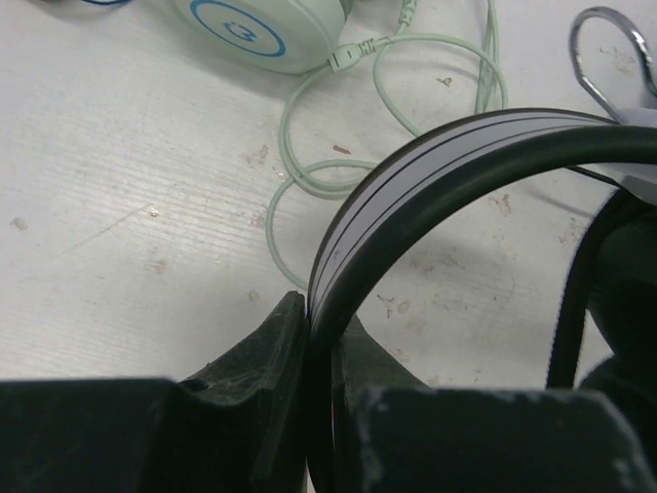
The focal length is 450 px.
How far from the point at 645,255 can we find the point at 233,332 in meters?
0.216

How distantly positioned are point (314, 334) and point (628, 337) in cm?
11.7

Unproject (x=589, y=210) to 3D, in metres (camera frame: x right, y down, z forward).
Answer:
(0.201, -0.028, 0.336)

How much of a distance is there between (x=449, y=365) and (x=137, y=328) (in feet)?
0.672

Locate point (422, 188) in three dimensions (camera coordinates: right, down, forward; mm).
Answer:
(21, -13, 99)

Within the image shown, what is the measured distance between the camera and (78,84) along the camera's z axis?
261 millimetres

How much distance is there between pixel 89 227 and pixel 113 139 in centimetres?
5.4

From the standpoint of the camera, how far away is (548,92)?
0.331 m

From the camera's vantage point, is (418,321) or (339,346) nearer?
(339,346)

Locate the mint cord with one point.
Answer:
(310,183)

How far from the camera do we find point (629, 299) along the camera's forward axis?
0.145m

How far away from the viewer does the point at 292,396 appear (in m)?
0.080

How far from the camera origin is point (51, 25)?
258mm

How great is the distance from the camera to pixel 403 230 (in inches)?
3.73

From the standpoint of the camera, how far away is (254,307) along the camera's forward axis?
279 mm

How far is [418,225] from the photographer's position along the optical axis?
0.094m

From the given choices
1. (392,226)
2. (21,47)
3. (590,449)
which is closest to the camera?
(590,449)

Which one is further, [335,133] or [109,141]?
[335,133]

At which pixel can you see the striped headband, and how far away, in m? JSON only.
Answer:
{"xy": [478, 139], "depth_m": 0.104}

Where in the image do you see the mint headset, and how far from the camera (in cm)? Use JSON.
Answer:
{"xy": [254, 25], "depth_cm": 22.0}
